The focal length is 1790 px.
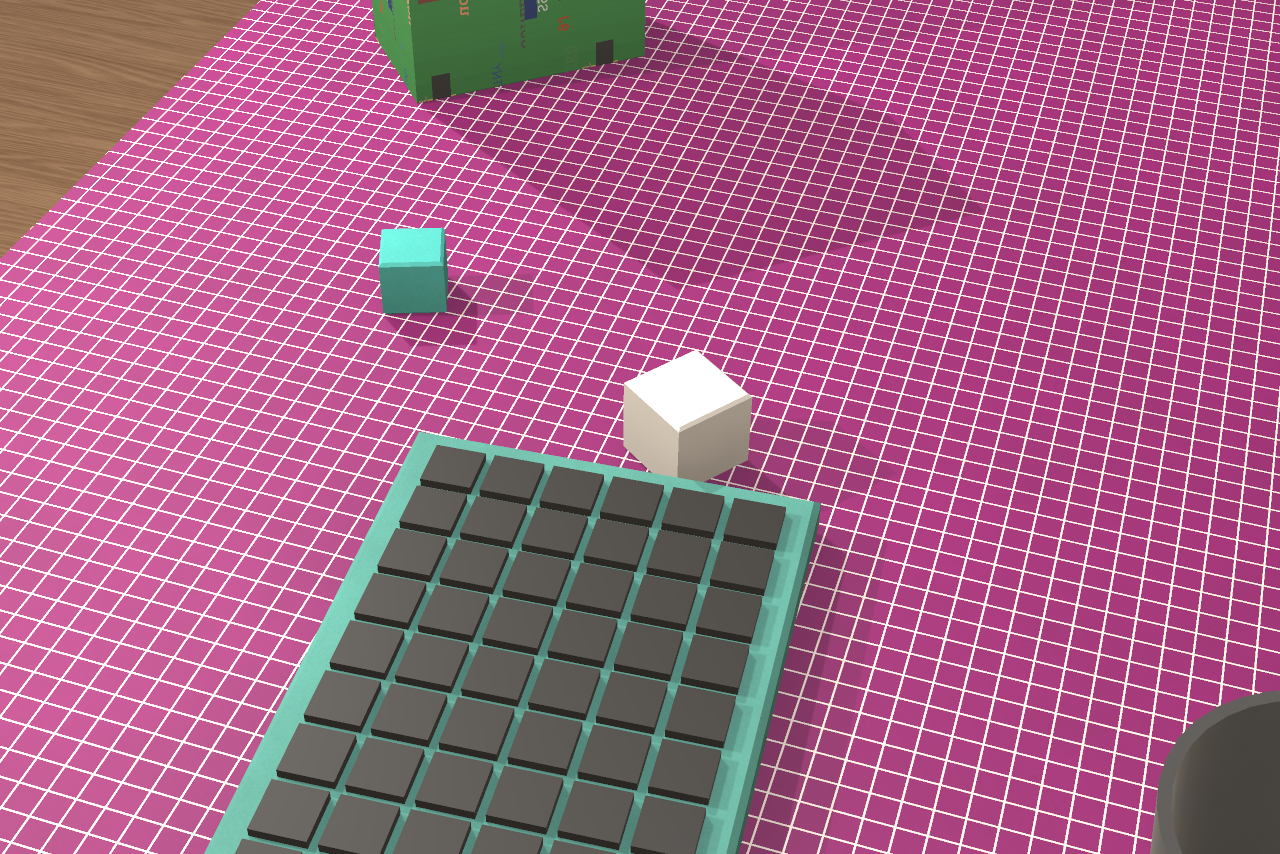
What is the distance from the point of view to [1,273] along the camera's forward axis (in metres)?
0.651

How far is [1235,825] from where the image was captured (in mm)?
411

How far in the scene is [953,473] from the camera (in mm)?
578

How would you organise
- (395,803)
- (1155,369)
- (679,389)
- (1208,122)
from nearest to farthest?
(395,803)
(679,389)
(1155,369)
(1208,122)

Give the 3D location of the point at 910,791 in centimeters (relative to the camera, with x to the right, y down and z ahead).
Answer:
(7.3, 9.8, 48.3)

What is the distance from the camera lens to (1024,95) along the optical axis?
752 millimetres

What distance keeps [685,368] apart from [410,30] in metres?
0.231

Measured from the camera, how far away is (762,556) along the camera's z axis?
0.525 metres

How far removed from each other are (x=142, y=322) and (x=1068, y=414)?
322 millimetres

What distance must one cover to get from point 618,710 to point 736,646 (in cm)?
4.0

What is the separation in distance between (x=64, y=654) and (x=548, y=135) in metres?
0.307

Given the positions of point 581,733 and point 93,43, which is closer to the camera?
point 581,733

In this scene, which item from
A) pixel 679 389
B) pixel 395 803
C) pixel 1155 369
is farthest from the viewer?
pixel 1155 369

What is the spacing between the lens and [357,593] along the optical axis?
51.6 cm

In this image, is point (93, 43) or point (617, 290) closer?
point (617, 290)

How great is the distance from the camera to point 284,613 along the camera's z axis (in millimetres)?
529

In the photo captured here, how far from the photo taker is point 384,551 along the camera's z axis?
524 mm

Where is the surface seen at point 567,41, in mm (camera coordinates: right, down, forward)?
(-30, -162, 751)

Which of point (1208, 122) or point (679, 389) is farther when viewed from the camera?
point (1208, 122)

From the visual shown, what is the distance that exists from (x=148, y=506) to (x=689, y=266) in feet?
0.707

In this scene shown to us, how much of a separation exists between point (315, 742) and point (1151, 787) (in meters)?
0.225

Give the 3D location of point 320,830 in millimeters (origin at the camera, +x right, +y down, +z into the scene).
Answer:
(-81, 103, 455)

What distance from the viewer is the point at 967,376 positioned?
2.015ft
